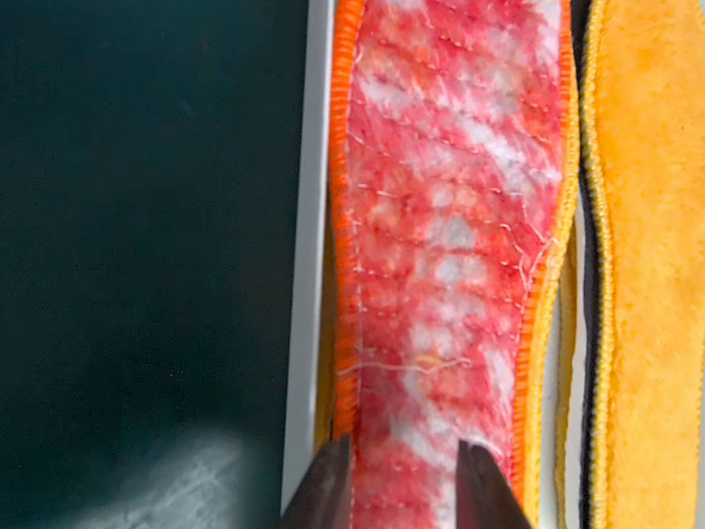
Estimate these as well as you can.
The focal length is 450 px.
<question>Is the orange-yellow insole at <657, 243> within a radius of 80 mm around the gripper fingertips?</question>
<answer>Nope.</answer>
